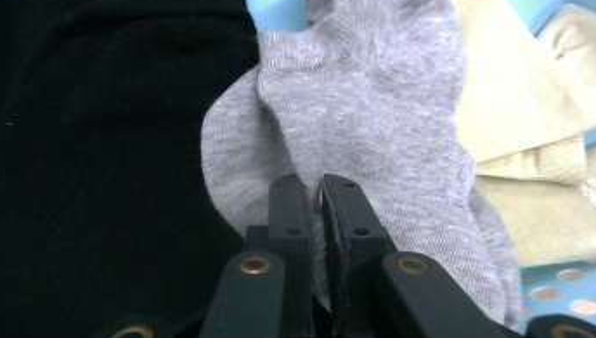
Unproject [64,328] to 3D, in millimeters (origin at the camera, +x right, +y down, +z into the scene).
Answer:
(-71, 48, 108)

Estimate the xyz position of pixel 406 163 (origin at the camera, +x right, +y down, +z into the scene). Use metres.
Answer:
(0.031, -0.001, 0.112)

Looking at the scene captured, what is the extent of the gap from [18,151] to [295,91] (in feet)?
0.267

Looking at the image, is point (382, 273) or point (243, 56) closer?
point (382, 273)

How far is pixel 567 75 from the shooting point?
0.161m

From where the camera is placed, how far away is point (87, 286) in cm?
11.2

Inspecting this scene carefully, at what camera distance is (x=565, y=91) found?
15.8 cm

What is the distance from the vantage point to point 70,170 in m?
0.109

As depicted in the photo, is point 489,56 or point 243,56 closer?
point 243,56

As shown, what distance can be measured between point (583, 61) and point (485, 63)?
0.046m

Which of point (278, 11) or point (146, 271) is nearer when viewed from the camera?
point (146, 271)

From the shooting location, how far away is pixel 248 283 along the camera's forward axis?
6.5cm

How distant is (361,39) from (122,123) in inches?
3.10

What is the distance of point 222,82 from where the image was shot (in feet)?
0.402

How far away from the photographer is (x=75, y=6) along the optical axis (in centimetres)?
10.8

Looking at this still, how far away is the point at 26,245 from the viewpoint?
0.340ft

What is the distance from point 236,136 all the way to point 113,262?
5.9 centimetres

